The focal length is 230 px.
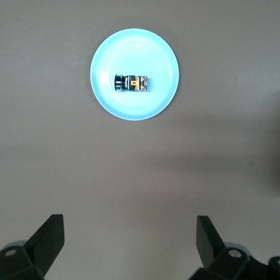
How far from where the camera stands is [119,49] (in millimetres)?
473

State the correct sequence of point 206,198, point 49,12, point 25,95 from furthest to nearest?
1. point 206,198
2. point 25,95
3. point 49,12

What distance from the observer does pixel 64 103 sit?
1.660ft

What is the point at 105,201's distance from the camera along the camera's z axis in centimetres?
54.9

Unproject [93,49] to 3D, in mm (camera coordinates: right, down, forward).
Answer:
(-98, -192, 482)

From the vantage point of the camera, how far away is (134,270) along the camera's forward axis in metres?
0.585

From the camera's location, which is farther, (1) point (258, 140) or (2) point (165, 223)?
(2) point (165, 223)

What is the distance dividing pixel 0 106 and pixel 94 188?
0.282m

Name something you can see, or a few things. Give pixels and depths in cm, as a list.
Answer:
- switch [131,82]: 45.6 cm

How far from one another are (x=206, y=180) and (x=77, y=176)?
0.304m

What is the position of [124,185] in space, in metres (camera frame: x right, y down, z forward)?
(-0.038, 0.109, 0.539)

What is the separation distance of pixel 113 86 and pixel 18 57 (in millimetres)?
216

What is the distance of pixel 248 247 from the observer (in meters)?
0.563

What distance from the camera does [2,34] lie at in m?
0.481

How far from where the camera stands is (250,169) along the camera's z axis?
0.524 m

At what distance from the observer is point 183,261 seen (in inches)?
22.68

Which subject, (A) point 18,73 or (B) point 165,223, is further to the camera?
(B) point 165,223

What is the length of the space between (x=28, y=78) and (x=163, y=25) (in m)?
0.311
